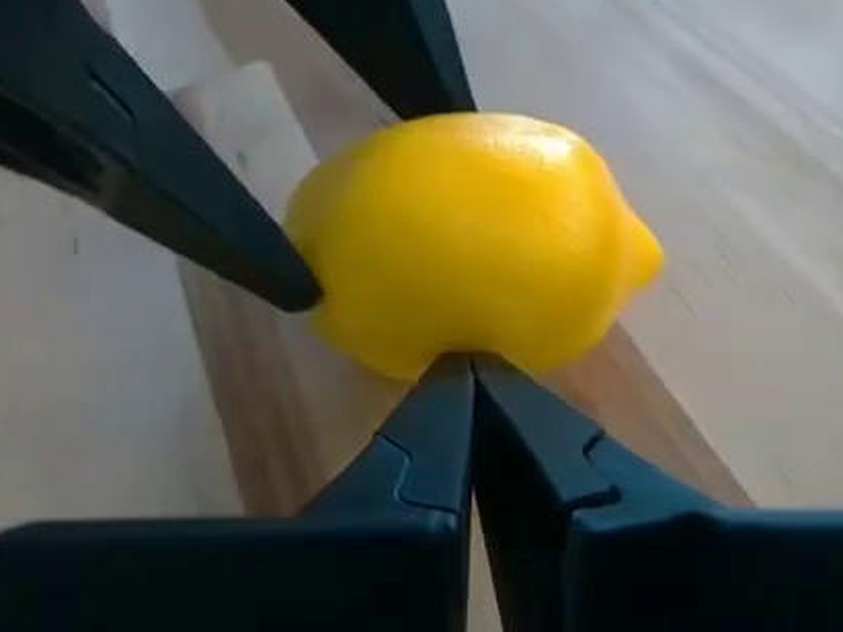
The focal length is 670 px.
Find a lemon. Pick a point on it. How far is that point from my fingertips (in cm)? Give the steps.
Where the fingertips would meet: pixel (476, 379), depth ≈ 10.9 cm
Lemon: pixel (480, 251), depth ≈ 10.3 cm
Ahead = object depth - fingertip depth = 10.3 - 10.9 = -0.6 cm
Right of the fingertips ≈ 0.0 cm
Down from the fingertips ≈ -2.1 cm
Total distance = √(ahead² + right² + down²) = √((-0.6)² + 0.0² + (-2.1)²) = 2.2 cm
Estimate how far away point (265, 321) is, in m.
0.157
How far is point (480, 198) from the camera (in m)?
0.105
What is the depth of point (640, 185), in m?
0.171
